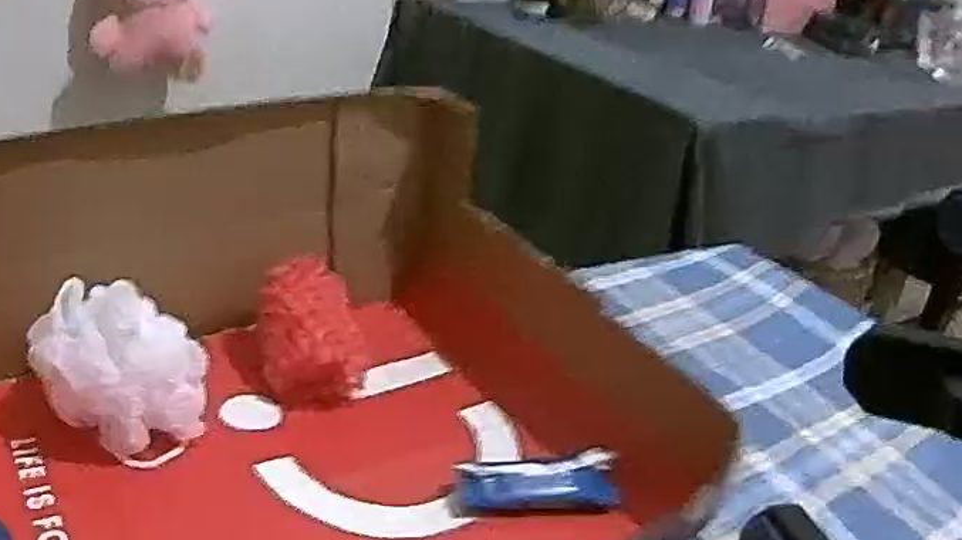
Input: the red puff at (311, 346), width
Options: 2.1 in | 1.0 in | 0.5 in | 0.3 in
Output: 2.1 in
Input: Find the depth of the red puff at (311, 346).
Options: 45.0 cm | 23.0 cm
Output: 45.0 cm
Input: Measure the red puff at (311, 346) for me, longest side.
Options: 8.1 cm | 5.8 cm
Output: 8.1 cm
